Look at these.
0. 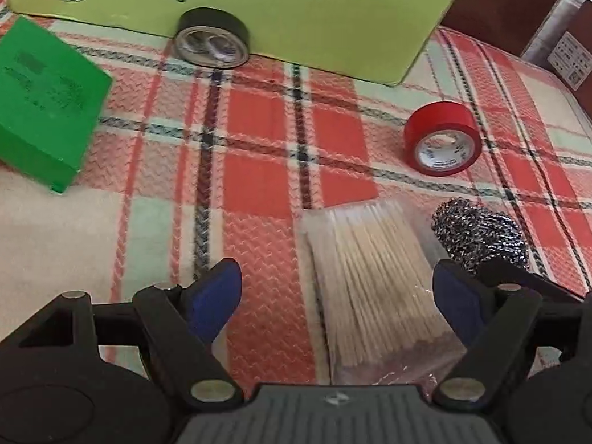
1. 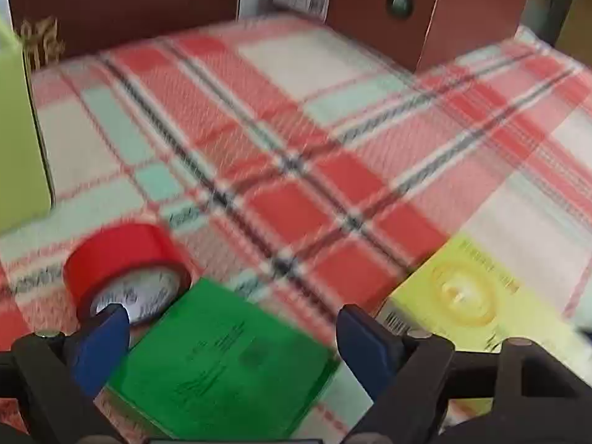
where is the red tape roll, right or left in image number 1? left
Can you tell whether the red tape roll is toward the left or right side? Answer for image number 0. right
